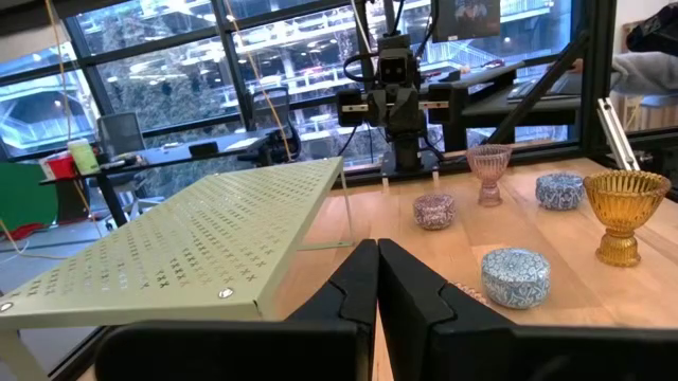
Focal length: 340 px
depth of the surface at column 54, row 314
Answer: 228 millimetres
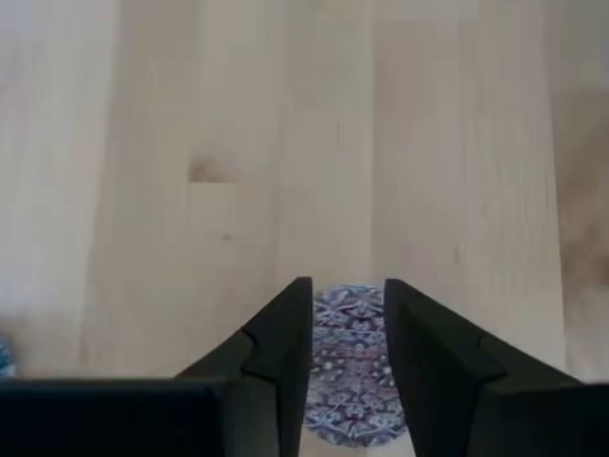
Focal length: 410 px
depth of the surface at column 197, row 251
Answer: 198 millimetres
